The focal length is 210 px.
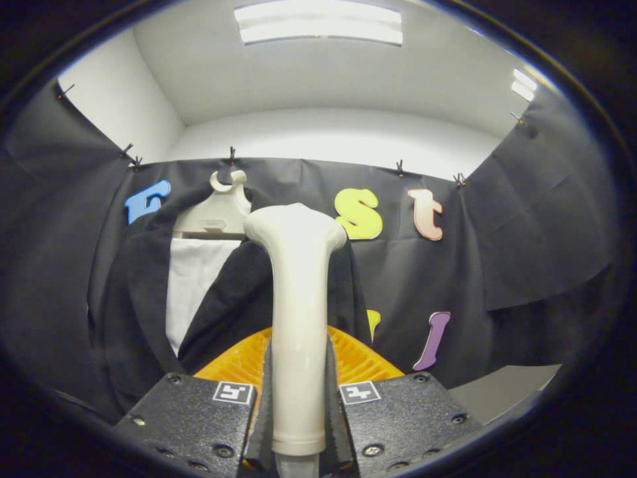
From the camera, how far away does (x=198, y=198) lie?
12.23 inches

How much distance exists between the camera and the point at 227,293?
0.223 metres

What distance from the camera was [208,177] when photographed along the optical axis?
83.6cm

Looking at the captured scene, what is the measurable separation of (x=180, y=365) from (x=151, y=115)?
1.949m

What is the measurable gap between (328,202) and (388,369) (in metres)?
0.797

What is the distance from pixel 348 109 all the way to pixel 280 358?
1997 millimetres

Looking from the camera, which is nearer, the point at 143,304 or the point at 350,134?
the point at 143,304

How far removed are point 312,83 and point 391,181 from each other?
4.144ft

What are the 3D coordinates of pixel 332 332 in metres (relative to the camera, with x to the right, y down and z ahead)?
(0.010, 0.070, 0.128)

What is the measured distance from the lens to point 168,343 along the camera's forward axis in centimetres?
18.3

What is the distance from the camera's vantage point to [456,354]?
24.39 inches

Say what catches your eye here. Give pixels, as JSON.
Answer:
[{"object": "white hanger", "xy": [217, 209]}, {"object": "long ceiling light panel", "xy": [320, 23]}]

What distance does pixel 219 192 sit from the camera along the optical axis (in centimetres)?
32.1

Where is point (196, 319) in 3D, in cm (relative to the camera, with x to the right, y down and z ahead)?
(-14.0, 10.8, 20.2)

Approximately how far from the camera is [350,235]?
0.774m

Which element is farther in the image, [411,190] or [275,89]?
[275,89]

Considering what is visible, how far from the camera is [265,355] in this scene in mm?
98

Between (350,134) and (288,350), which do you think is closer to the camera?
(288,350)
